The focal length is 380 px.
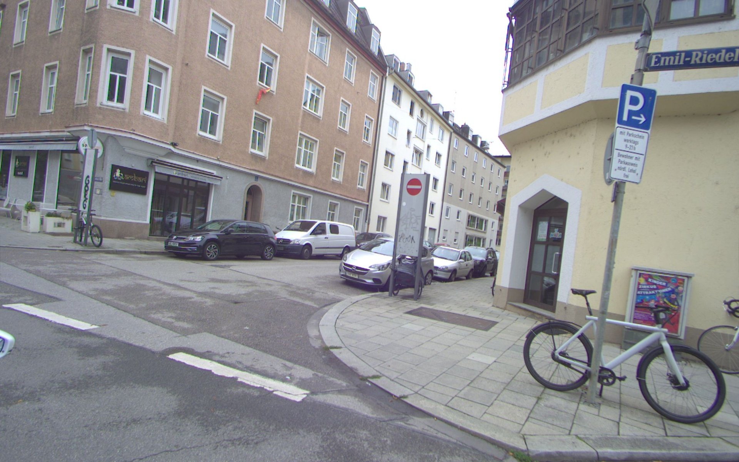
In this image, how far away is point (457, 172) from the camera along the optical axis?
47.5 metres

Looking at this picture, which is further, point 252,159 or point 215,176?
point 252,159

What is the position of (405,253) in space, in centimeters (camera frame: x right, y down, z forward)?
(82, 27, 916)

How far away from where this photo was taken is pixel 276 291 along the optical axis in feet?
28.0

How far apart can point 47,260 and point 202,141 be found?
32.0ft

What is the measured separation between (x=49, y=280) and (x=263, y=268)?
5362 mm

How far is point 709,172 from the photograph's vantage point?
6068 mm

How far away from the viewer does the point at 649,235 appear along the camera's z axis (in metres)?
6.44

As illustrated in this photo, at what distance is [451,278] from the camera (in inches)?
611

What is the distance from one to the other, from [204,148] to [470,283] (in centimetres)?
1307

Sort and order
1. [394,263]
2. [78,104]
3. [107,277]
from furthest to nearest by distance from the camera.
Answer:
[78,104]
[394,263]
[107,277]

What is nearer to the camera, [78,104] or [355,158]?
[78,104]

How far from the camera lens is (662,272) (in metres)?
6.04

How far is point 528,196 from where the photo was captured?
337 inches

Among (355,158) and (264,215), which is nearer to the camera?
(264,215)

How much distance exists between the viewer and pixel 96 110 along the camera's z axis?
13861 mm

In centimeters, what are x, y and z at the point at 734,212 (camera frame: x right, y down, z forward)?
(566, -43, 590)

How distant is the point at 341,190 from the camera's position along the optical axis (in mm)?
27087

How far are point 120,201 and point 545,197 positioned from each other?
48.6 ft

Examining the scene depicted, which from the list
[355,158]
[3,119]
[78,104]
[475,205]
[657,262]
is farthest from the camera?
[475,205]

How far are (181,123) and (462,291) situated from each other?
44.2 feet

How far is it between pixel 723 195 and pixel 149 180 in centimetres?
1741

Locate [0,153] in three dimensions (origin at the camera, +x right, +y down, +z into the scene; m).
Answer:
(-18.27, -4.19, 18.75)
